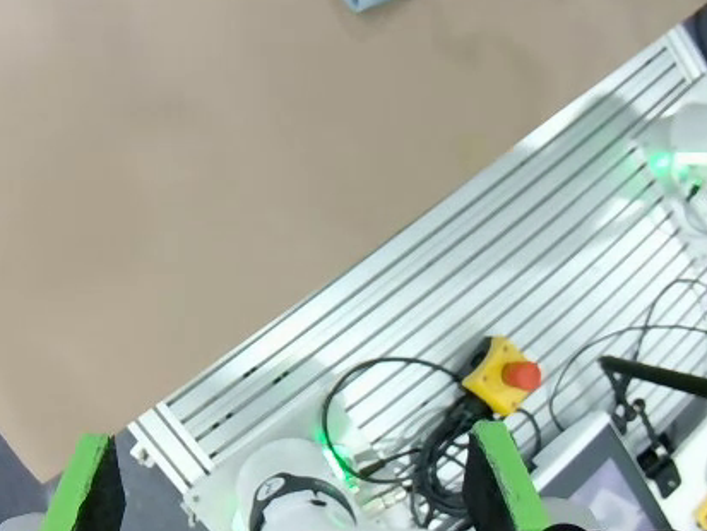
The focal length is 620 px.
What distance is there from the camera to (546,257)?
85.8 centimetres

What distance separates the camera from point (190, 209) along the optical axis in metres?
0.62

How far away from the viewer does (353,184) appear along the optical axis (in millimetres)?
657

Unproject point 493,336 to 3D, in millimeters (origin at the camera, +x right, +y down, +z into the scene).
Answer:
(194, 97, 842)

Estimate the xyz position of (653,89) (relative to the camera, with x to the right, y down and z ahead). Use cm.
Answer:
(48.3, -27.8, 89.2)

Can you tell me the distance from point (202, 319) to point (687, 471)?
799 millimetres

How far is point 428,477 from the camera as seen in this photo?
0.80 meters

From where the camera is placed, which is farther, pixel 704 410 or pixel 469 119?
pixel 704 410

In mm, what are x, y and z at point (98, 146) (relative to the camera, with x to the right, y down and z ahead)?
(-263, -125, 602)

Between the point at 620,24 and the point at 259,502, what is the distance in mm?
736

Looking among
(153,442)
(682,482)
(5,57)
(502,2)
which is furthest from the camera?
(682,482)

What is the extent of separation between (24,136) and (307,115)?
30.4 cm

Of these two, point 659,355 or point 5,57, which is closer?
point 5,57

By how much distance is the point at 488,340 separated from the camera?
843 millimetres

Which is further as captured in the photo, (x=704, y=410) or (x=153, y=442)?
(x=704, y=410)

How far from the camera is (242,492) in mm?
712

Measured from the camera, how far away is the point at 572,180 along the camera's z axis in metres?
0.86

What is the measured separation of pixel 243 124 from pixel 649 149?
2.058 feet

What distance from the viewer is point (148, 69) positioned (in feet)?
2.00

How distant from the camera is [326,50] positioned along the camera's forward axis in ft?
2.12

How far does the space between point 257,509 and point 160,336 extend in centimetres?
22.0

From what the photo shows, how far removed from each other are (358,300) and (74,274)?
0.36 metres

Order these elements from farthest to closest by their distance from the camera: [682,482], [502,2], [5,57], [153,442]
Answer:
[682,482] > [153,442] > [502,2] > [5,57]
